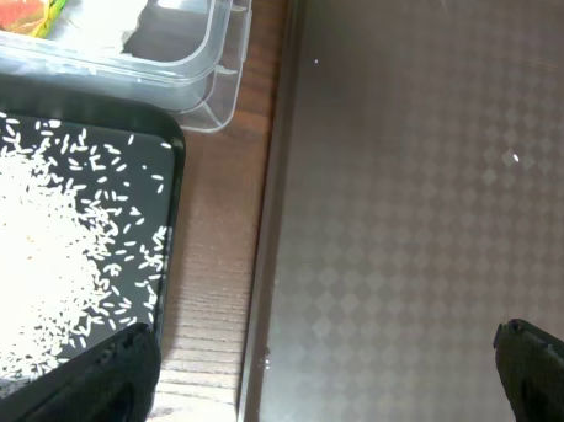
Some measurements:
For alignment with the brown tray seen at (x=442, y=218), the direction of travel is right.
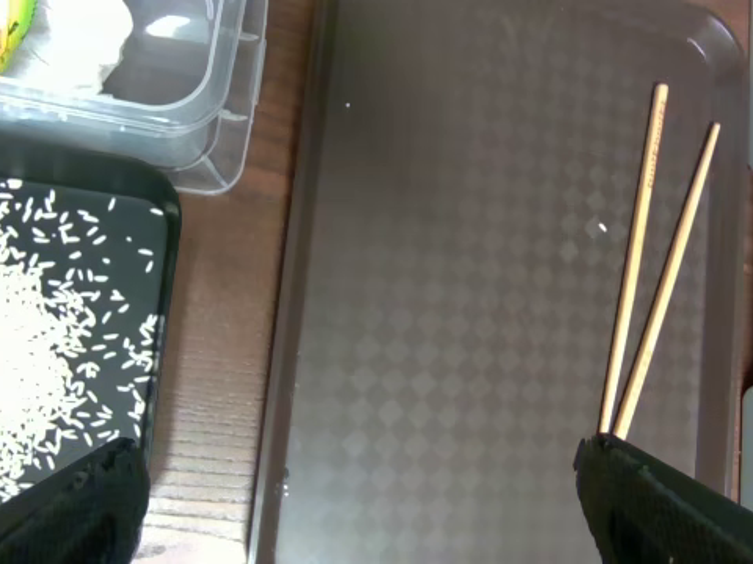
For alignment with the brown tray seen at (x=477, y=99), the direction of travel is right.
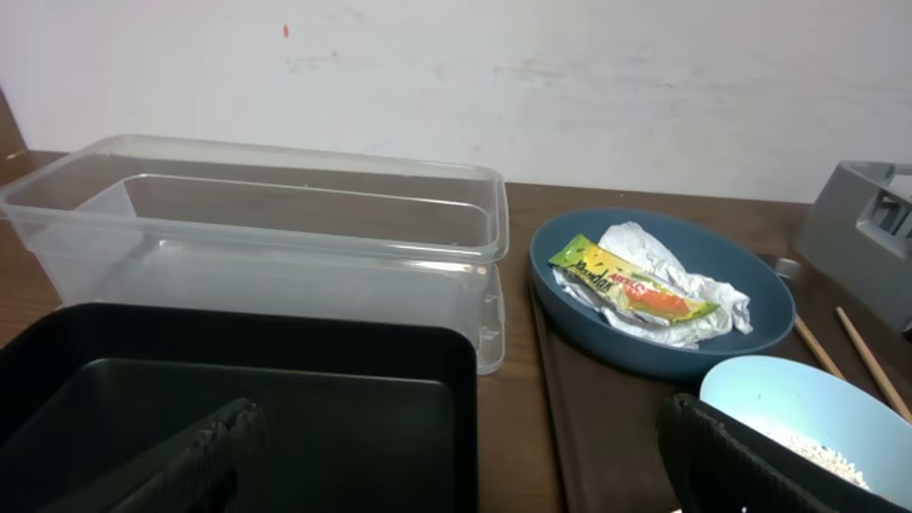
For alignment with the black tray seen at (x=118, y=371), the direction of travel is left.
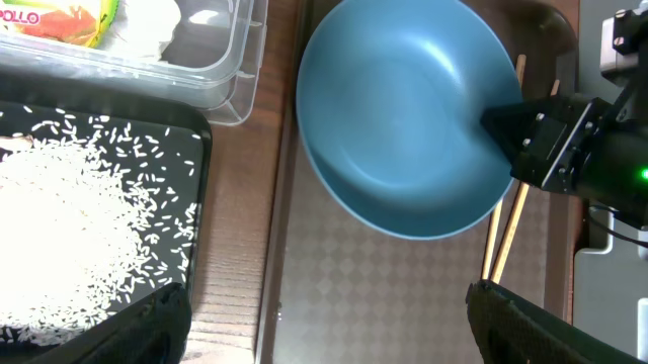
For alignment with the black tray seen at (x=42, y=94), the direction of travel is left.
